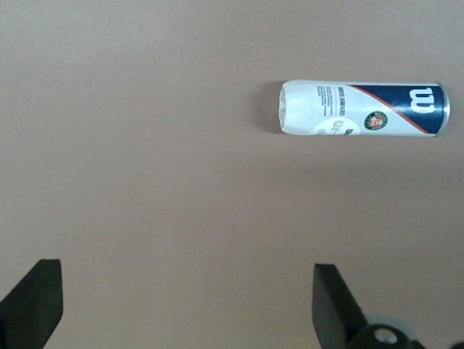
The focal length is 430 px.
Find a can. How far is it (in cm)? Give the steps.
Pixel: (315, 107)
Edges: (279, 106), (448, 111)
Size in the image = √((448 − 279)² + (111 − 106)²) = 169 px
True size ≈ 21.9 cm
Depth = focal length × true size ÷ size in the image = 430 × 21.9 ÷ 169 = 55.7 cm
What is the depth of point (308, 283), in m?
0.667
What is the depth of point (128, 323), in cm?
67.9
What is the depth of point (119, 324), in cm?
67.9
